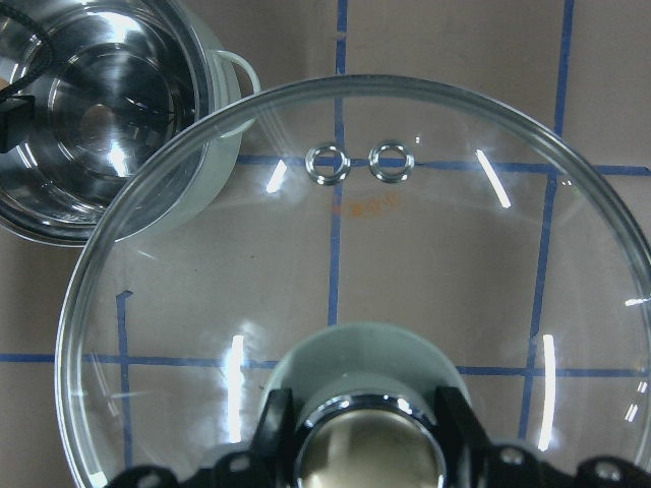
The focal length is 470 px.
1. Quick sanity check: the surface at 310,325 more than 30 cm out from the camera?
yes
2. Who's closer to the camera, the surface at 242,327 or the surface at 497,124?
Looks like the surface at 497,124.
3. how far away is the surface at 403,363 from the surface at 275,29
A rough figure will do.
Roughly 44 cm.
4. Work out how far the surface at 269,19 is from the camera's viewpoint. A rough figure will do.
Close to 49 cm.
5. does the camera sit more than 8 cm from the surface at 403,363
yes
6. Distance between the surface at 310,325 and the surface at 571,52 please
A rough figure will do.
Somewhere around 41 cm.
